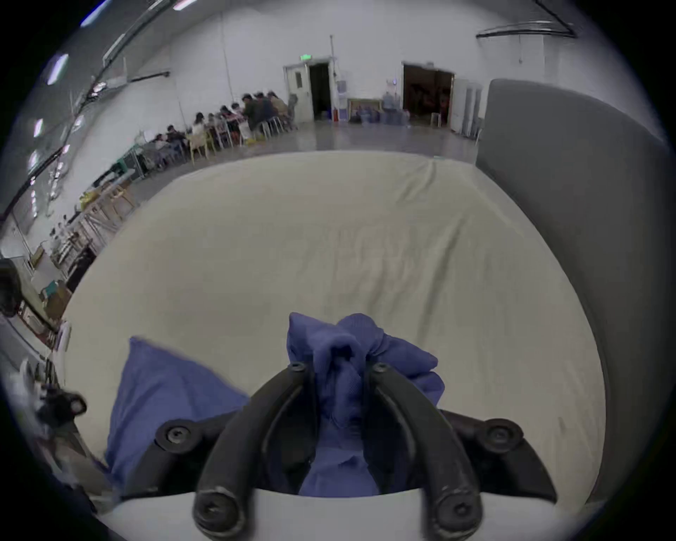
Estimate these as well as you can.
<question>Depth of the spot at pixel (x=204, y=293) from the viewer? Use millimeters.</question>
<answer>347 mm</answer>
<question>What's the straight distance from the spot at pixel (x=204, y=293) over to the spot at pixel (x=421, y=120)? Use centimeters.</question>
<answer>790.6 cm</answer>
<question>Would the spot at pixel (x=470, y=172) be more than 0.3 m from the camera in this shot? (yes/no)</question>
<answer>yes</answer>
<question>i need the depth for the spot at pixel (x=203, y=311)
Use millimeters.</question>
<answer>318 mm</answer>
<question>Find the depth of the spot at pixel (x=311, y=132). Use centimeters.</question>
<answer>431.7 cm</answer>
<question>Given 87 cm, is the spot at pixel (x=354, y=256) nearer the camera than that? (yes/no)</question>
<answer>yes</answer>
